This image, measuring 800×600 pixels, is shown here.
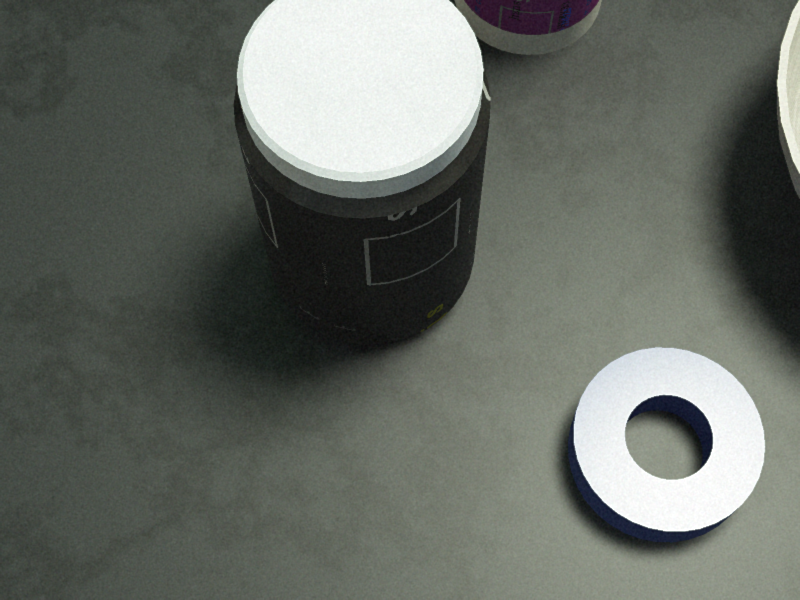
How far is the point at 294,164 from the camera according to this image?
1.281 feet

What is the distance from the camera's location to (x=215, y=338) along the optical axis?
515mm

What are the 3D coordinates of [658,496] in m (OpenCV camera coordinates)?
(0.092, 0.070, 0.471)

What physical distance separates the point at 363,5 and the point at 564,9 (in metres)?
0.150

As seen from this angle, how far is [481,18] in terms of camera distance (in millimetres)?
551

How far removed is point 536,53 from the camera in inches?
22.10

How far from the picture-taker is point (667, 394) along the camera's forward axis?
48.5cm

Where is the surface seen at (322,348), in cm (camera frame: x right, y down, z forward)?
(-3.0, 1.9, 51.3)

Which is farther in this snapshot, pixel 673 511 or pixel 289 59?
pixel 673 511

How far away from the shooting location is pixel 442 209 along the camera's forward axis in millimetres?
419

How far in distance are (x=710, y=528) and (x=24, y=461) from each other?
254 mm

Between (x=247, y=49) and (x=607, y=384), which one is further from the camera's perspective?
(x=607, y=384)

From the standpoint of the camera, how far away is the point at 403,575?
480 mm

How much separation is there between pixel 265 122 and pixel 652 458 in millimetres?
202

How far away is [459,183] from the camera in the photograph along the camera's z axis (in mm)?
413

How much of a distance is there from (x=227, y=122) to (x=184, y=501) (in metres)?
0.160

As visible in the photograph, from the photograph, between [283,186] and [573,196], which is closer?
[283,186]

